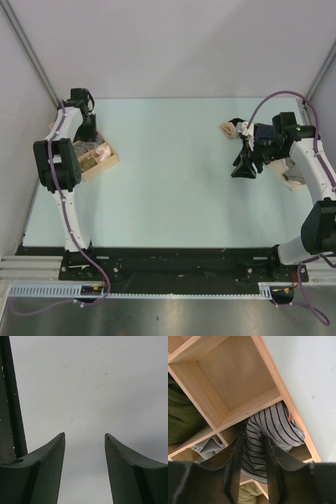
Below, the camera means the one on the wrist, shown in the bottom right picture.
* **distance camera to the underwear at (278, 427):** 127mm
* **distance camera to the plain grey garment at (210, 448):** 166mm
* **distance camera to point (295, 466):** 40mm
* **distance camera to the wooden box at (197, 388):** 143mm
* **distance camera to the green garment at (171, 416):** 148mm
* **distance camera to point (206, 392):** 157mm
